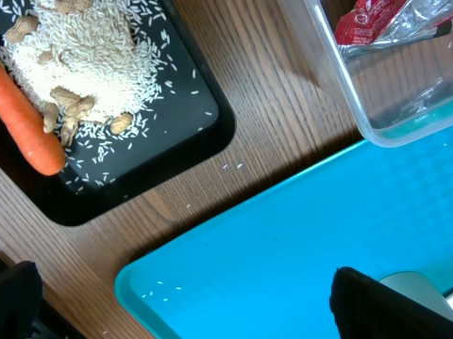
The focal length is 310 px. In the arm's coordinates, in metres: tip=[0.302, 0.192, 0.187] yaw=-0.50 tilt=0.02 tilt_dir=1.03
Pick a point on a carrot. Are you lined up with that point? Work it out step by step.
Carrot: at (40, 146)
Spot straight below the gripper: (186, 115)
Error right in the image ≈ -0.123 m
Error up in the image ≈ -0.021 m
Image right, in the arm's axes = (cos(yaw), sin(yaw)) = (cos(-0.50), sin(-0.50)) = (0.878, -0.479)
Image up, in the arm's axes = (-sin(yaw), cos(yaw)) = (0.479, 0.878)
Move = error right × image right + error up × image up = -0.123 × (0.878, -0.479) + (-0.021) × (0.479, 0.878) = (-0.118, 0.040) m
Target = tip + move = (0.302, 0.192) + (-0.118, 0.040) = (0.184, 0.232) m
Distance to move = √((-0.118)² + 0.040²) = 0.125 m
Lined up (within 0.02 m)? 0.125 ≥ 0.02, so no
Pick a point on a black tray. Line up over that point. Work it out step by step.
Black tray: at (189, 135)
Spot straight below the gripper: (186, 115)
Error right in the image ≈ 0.002 m
Error up in the image ≈ -0.019 m
Image right, in the arm's axes = (cos(yaw), sin(yaw)) = (cos(-0.50), sin(-0.50)) = (0.878, -0.479)
Image up, in the arm's axes = (-sin(yaw), cos(yaw)) = (0.479, 0.878)
Move = error right × image right + error up × image up = 0.002 × (0.878, -0.479) + (-0.019) × (0.479, 0.878) = (-0.007, -0.018) m
Target = tip + move = (0.302, 0.192) + (-0.007, -0.018) = (0.295, 0.174) m
Distance to move = √((-0.007)² + (-0.018)²) = 0.019 m
Lined up to begin with (within 0.02 m)? 0.019 < 0.02, so yes
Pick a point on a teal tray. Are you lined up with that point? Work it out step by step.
Teal tray: at (379, 212)
Spot straight below the gripper: (186, 115)
Error right in the image ≈ 0.199 m
Error up in the image ≈ -0.099 m
Image right, in the arm's axes = (cos(yaw), sin(yaw)) = (cos(-0.50), sin(-0.50)) = (0.878, -0.479)
Image up, in the arm's axes = (-sin(yaw), cos(yaw)) = (0.479, 0.878)
Move = error right × image right + error up × image up = 0.199 × (0.878, -0.479) + (-0.099) × (0.479, 0.878) = (0.127, -0.182) m
Target = tip + move = (0.302, 0.192) + (0.127, -0.182) = (0.429, 0.010) m
Distance to move = √(0.127² + (-0.182)²) = 0.222 m
Lined up (within 0.02 m)? 0.222 ≥ 0.02, so no
